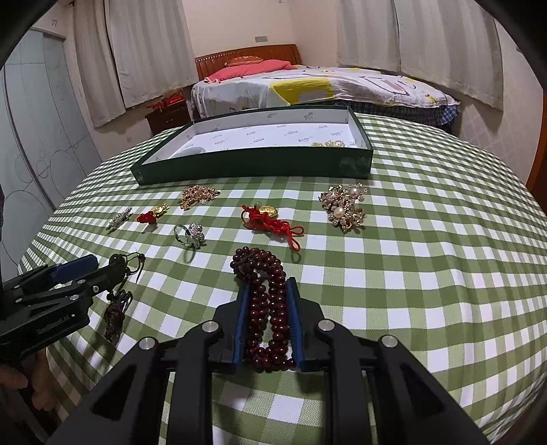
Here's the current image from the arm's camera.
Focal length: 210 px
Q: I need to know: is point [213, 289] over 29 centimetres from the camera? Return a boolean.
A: False
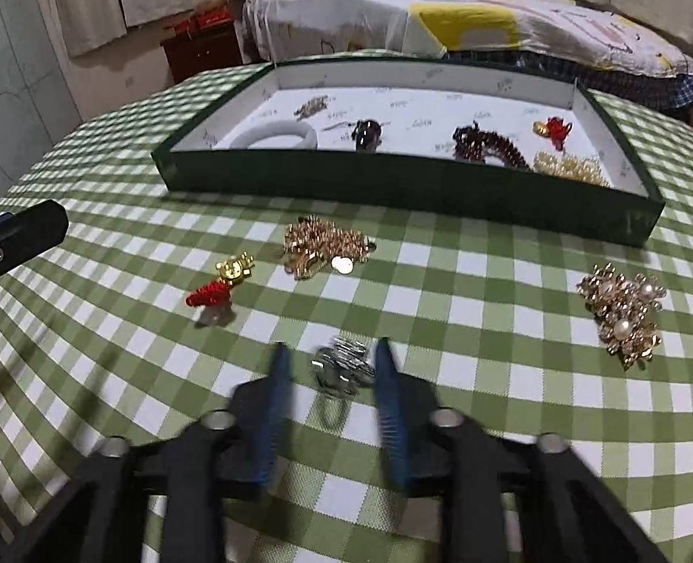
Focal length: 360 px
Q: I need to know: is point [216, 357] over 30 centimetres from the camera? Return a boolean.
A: False
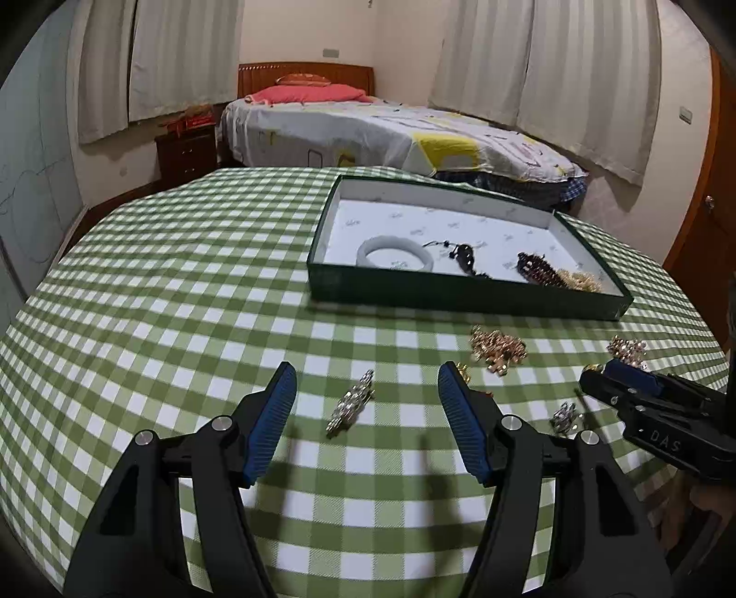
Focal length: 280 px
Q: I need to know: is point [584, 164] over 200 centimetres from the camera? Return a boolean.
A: False
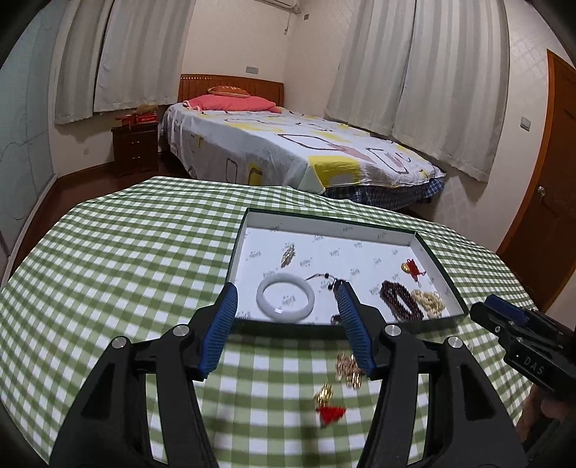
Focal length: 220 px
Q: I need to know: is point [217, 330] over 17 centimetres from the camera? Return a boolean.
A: False
